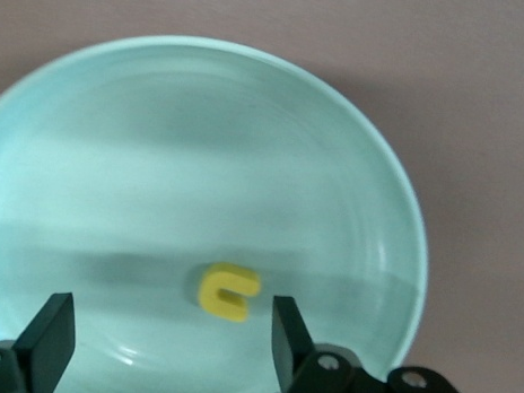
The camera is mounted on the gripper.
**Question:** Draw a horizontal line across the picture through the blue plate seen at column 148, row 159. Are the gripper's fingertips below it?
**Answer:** yes

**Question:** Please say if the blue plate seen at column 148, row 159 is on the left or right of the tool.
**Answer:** left

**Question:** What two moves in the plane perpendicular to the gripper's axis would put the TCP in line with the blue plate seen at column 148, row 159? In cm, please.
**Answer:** left by 1.3, up by 5.5

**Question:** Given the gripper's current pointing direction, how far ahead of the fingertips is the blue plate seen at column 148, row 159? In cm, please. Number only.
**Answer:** 2.9

